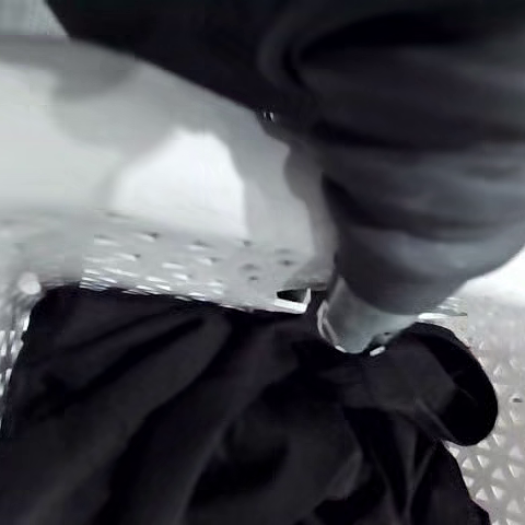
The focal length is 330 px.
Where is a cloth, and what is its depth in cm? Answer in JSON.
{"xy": [163, 410], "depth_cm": 14.3}
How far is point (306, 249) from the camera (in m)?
0.076
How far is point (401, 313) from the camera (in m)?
0.082
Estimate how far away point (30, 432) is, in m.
0.130
